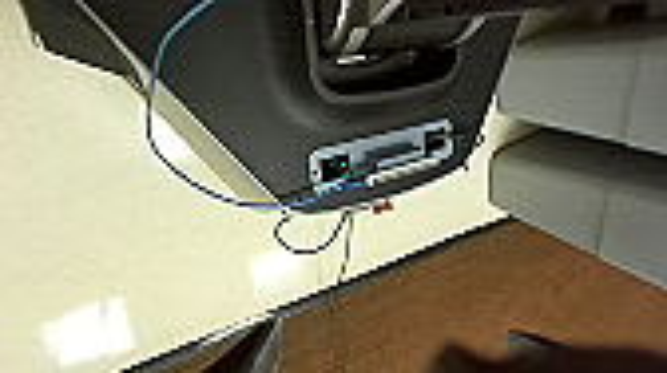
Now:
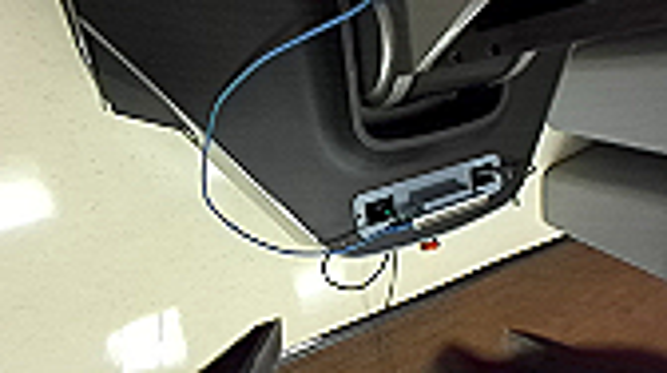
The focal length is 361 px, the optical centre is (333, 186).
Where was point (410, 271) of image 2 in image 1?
[363, 247]
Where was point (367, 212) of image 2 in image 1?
[323, 168]
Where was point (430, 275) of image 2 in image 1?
[382, 252]
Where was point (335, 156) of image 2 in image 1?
[291, 108]
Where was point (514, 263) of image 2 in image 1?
[462, 241]
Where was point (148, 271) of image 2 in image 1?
[88, 240]
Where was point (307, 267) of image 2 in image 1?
[259, 238]
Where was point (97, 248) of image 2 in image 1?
[27, 212]
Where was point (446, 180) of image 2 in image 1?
[401, 141]
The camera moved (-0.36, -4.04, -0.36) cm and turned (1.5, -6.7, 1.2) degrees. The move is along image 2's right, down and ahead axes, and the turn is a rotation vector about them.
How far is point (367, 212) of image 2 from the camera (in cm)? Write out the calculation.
In image 1: (323, 168)
Lens distortion: small
With the camera's turn undone = (323, 168) rotated by (-1.5, 6.7, -1.2) degrees = (365, 177)
Disparity in y = 177 - 212 = -35 px
Pixels from centre = 177 - 186 = -9 px
Depth = (focal length * move down - pixels from centre * move ahead) / disparity = (361 * (-4.04) - (-9) * (-0.36)) / (-35) = (-1458.44 - 3.24) / (-35) = -1461.68 / (-35) = 41.8 cm
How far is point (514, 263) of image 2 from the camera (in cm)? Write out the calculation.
In image 1: (462, 241)
Lens distortion: small
With the camera's turn undone = (462, 241) rotated by (-1.5, 6.7, -1.2) degrees = (514, 250)
Disparity in y = 250 - 263 = -13 px
Pixels from centre = 250 - 186 = 64 px
Depth = (focal length * move down - pixels from centre * move ahead) / disparity = (361 * (-4.04) - 64 * (-0.36)) / (-13) = (-1458.44 - (-23.04)) / (-13) = -1435.4 / (-13) = 110.4 cm
